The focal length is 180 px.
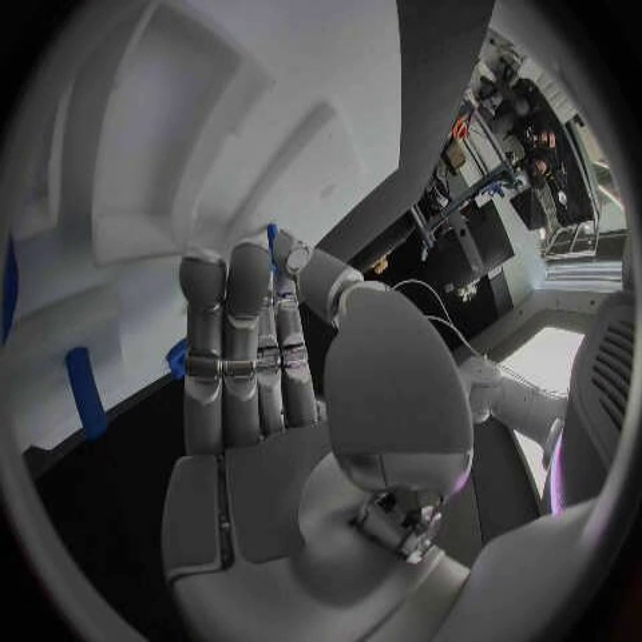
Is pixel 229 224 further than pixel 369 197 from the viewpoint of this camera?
No

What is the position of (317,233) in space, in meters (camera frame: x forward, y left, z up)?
(0.218, -0.003, 0.088)

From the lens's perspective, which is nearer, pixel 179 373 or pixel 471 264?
pixel 179 373

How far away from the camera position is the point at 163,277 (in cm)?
9.0

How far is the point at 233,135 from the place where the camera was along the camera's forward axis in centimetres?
5.5

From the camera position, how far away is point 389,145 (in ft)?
0.424

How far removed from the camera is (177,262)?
93 mm

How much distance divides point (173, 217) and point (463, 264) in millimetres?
1255

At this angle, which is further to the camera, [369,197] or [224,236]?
[369,197]

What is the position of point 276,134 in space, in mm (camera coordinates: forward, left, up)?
(68, 19, 72)

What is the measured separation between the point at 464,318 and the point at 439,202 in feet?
6.100

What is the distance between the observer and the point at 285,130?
0.226 ft

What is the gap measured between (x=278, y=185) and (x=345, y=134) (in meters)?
0.052

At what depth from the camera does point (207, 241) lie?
10.0 centimetres

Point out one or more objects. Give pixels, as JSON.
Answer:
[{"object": "board", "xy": [159, 122]}]

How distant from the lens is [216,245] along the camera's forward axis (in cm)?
10.9

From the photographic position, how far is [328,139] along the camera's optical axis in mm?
87

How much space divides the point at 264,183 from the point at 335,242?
24.3 cm
